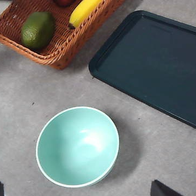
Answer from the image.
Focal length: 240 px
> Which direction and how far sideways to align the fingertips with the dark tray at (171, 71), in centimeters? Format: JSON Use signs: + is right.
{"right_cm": 15.3}
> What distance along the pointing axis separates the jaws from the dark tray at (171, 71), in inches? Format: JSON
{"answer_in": 12.0}
